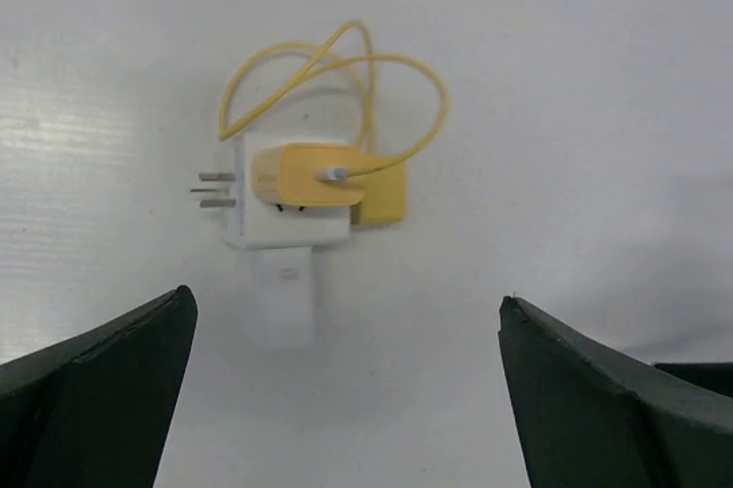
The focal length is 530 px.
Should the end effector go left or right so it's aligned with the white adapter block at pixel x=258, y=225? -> Left.
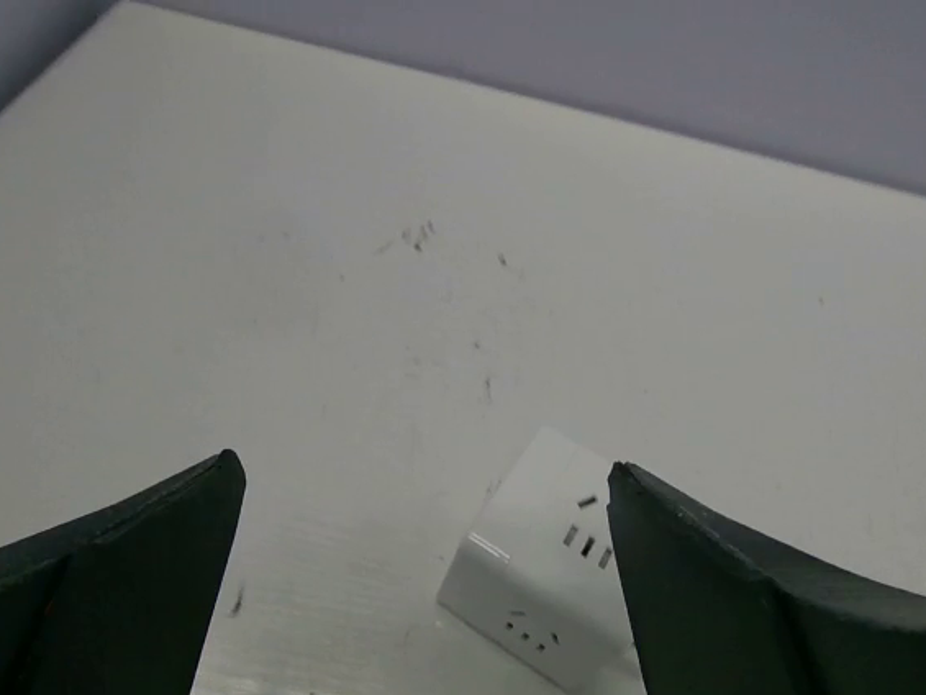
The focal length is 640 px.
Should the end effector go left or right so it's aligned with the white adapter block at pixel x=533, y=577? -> Right.
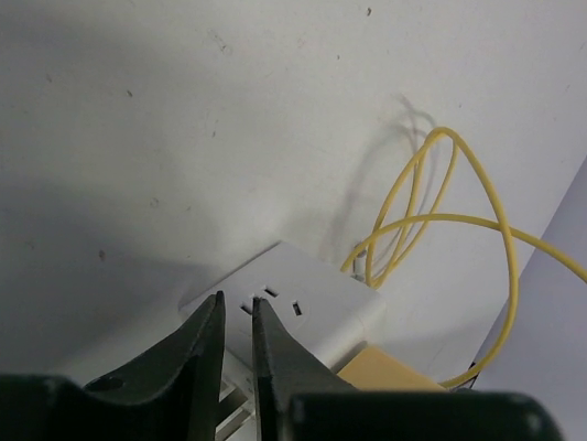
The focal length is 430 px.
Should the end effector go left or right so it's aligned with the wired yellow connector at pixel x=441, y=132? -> Right.
